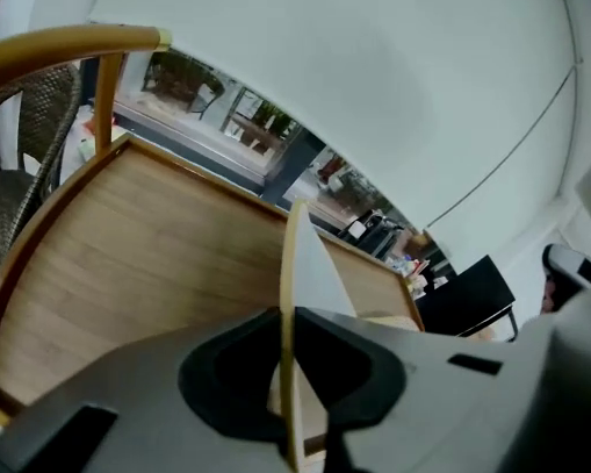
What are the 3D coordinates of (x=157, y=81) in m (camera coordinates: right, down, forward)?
(-0.668, -0.743, 0.521)

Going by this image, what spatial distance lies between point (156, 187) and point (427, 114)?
2.581 ft

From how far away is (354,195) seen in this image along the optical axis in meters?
1.118

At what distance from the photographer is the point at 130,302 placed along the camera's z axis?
0.339 ft

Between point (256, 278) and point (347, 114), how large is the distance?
0.539 meters

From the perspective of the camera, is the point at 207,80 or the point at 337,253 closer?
the point at 337,253

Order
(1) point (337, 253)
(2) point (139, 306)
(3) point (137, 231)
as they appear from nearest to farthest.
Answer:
(2) point (139, 306) → (3) point (137, 231) → (1) point (337, 253)

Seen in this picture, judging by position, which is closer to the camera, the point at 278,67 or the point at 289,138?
the point at 278,67

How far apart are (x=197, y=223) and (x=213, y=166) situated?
0.586 m

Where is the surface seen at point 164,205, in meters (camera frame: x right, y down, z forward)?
(-0.143, -0.032, 0.161)

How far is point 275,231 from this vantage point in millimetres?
249

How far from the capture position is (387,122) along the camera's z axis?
48.2 cm

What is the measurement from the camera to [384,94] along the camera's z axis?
16.25 inches

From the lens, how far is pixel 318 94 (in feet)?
1.347

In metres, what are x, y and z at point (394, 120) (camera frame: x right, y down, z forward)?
(0.335, -0.380, 0.475)

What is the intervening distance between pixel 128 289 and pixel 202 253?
0.251 ft

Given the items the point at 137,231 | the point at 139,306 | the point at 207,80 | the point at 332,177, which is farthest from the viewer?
the point at 332,177

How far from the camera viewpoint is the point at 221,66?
0.323m

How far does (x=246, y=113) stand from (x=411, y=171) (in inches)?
30.65

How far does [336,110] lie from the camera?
0.450 meters

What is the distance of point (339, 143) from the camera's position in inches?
20.93

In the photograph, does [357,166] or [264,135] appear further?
[264,135]

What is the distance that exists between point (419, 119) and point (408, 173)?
0.228 m
